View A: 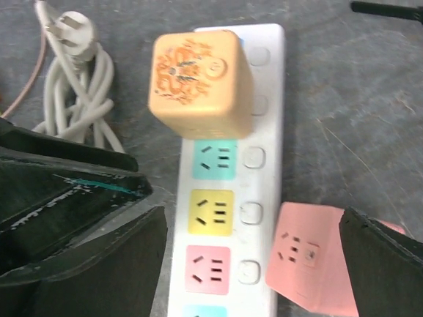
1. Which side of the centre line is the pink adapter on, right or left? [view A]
right
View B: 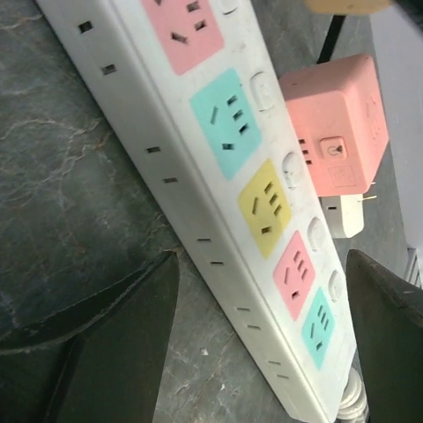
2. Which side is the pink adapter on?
right
